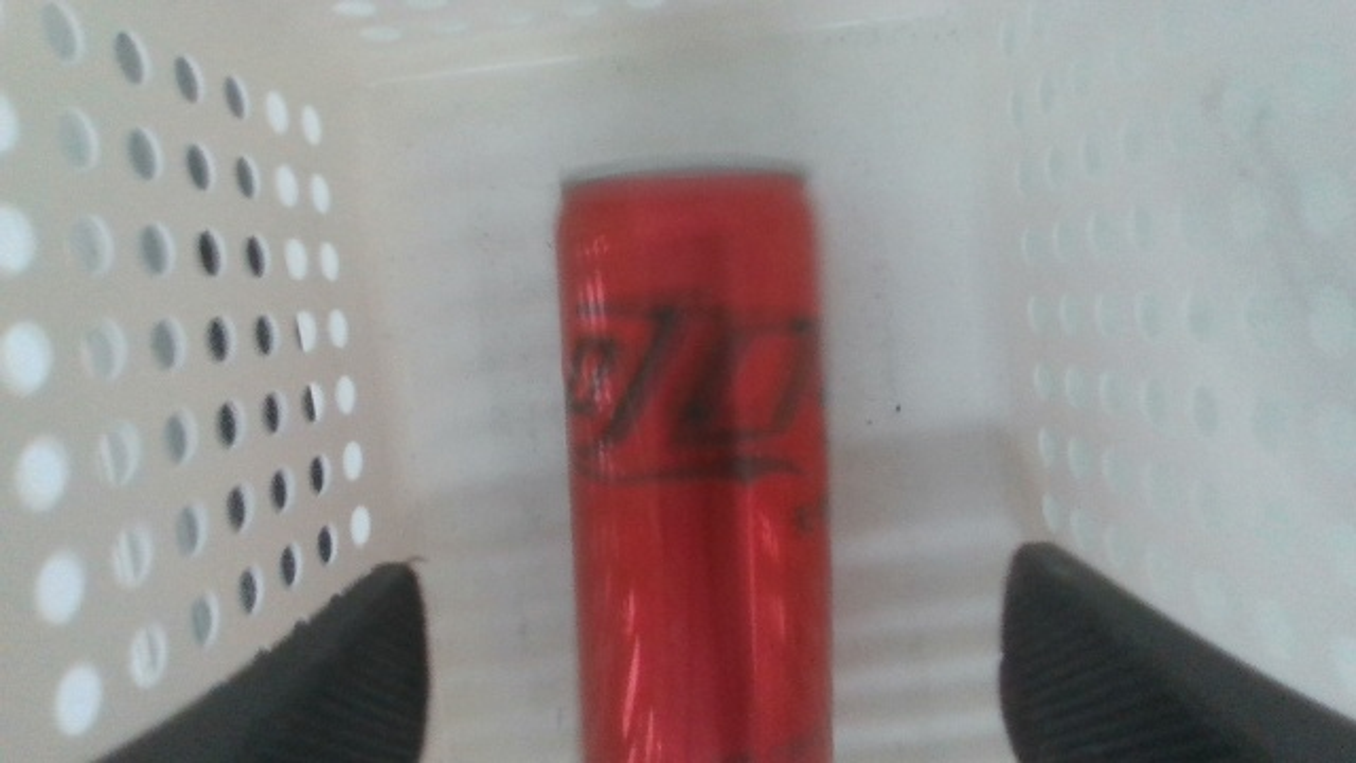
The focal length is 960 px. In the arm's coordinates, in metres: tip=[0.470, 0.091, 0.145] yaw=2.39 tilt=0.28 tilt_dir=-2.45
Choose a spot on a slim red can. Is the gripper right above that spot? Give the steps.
Slim red can: pixel (689, 467)
Where the gripper would land: (690, 516)
Offset right in the picture ≈ 0.000 m
Offset up in the picture ≈ 0.010 m
Picture right, in the arm's axes = (cos(yaw), sin(yaw)) = (cos(2.39), sin(2.39)) = (-0.731, 0.683)
Picture up, in the arm's axes = (-sin(yaw), cos(yaw)) = (-0.683, -0.731)
Move = offset right × picture right + offset up × picture up = 0.000 × (-0.731, 0.683) + 0.010 × (-0.683, -0.731) = (-0.007, -0.007) m
Goal = tip + move = (0.470, 0.091) + (-0.007, -0.007) = (0.463, 0.084) m
Distance to move = √((-0.007)² + (-0.007)²) = 0.010 m
Lined up (within 0.02 m)? 0.010 < 0.02, so yes
